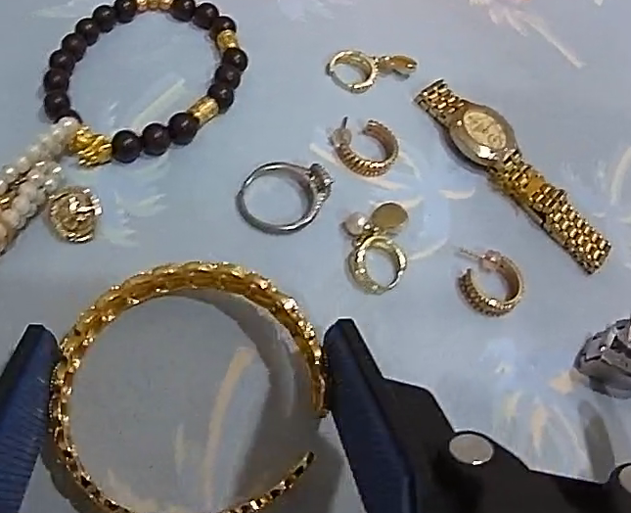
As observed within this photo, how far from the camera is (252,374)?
0.132 metres

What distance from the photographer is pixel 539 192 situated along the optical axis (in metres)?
0.177

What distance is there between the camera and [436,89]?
7.35 inches

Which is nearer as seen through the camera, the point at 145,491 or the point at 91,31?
the point at 145,491

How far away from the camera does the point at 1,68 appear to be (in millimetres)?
154

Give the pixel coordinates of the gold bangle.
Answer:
[187,413]

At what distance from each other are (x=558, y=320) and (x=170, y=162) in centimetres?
11.6

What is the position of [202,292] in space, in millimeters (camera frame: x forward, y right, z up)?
(138, -26, -8)

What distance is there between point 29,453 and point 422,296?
10.0 cm

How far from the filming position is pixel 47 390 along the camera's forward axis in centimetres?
10.8

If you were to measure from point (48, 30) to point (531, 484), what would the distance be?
0.177 metres

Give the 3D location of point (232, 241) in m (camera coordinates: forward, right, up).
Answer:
(0.147, -0.020, 0.004)

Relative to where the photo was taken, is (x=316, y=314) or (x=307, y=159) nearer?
(x=316, y=314)

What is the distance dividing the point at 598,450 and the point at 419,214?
0.274ft

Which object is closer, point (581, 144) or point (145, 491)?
point (145, 491)

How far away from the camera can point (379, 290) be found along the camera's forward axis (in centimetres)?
14.9

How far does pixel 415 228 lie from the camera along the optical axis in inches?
6.42

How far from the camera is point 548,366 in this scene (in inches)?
6.03
